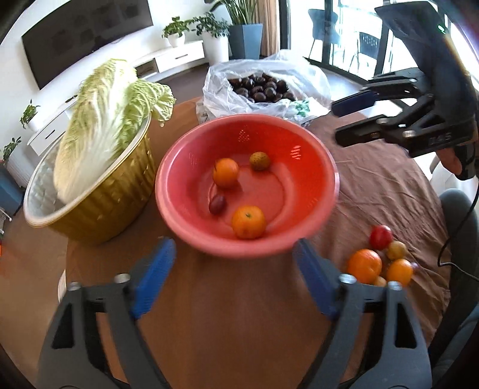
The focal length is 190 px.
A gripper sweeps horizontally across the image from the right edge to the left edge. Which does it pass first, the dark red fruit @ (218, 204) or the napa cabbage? the dark red fruit
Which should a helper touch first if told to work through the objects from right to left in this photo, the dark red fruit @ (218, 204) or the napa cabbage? the dark red fruit
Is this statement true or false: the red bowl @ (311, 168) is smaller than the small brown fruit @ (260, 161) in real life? false
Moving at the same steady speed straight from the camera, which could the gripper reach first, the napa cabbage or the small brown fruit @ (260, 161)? the napa cabbage
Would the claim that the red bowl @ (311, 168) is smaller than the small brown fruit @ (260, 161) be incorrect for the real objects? yes
